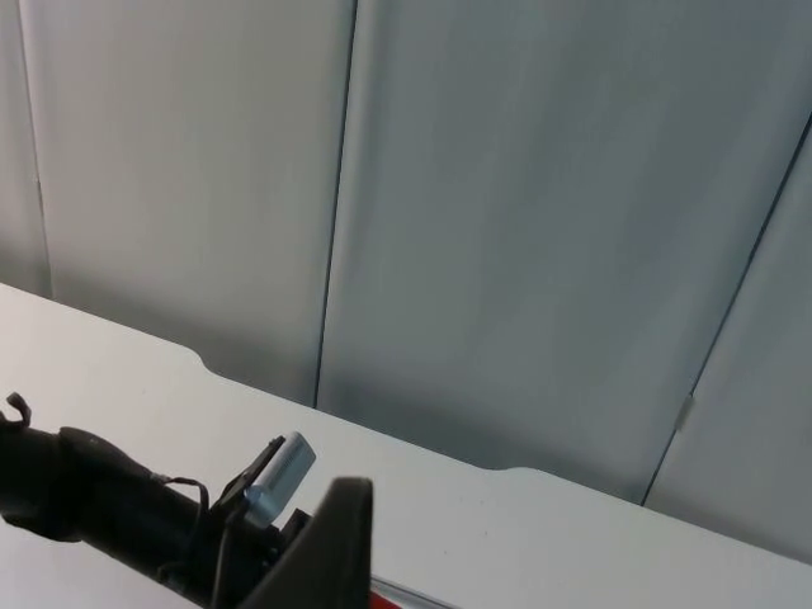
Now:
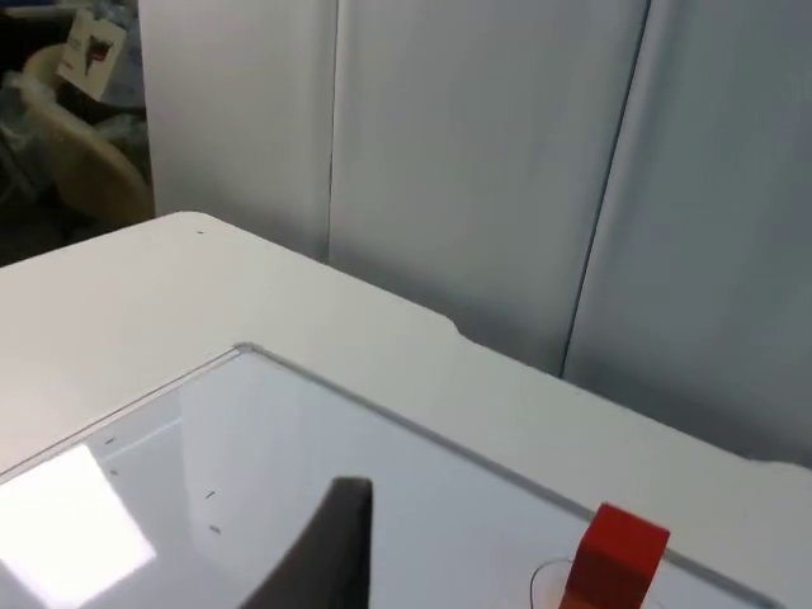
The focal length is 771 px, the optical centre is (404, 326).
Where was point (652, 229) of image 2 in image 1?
[384, 256]
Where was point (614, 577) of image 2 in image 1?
out of view
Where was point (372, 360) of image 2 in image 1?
[104, 418]
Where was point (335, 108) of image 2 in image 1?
[34, 126]
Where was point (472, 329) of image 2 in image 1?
[218, 360]
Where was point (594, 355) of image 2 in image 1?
[345, 377]
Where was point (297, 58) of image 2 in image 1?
out of view
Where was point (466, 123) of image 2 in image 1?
[184, 147]
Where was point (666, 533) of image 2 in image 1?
[399, 606]
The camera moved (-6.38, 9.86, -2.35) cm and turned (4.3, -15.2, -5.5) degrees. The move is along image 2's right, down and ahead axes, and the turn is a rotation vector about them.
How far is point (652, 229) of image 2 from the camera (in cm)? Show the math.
Same point in image 1: (384, 256)
Lens distortion: small
Without the rotation = (384, 256) rotated by (-4.3, 15.2, 5.5) degrees = (596, 321)
Shift in y = 321 - 229 = 92 px
Pixels from centre = 321 - 326 = -5 px
Depth = (focal length × move down - pixels from centre × move ahead) / shift = (771 × 9.86 - (-5) × (-2.35)) / 92 = (7602.06 - 11.75) / 92 = 7590.31 / 92 = 82.5 cm
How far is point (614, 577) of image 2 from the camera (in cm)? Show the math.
Same point in image 1: out of view, so can't triangulate
Depth by eye ≈ 51.1 cm
